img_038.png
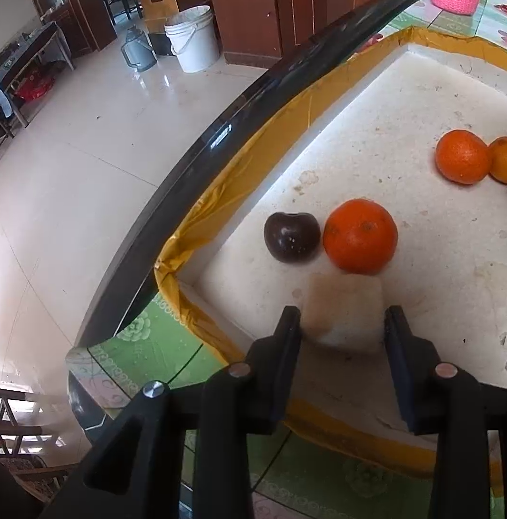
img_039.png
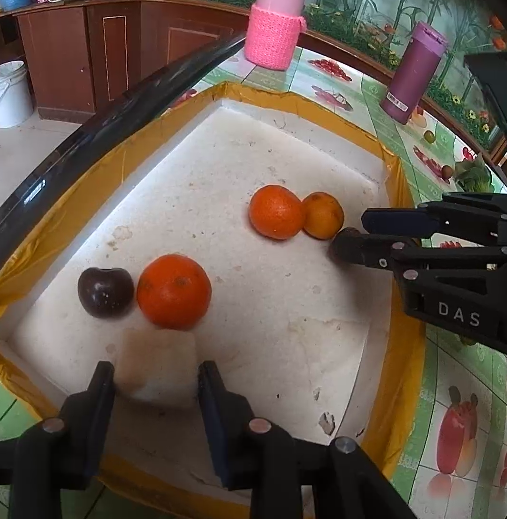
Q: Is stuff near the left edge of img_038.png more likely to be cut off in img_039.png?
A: yes
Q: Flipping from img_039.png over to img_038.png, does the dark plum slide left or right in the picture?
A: right
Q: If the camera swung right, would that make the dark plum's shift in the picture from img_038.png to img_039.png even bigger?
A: yes
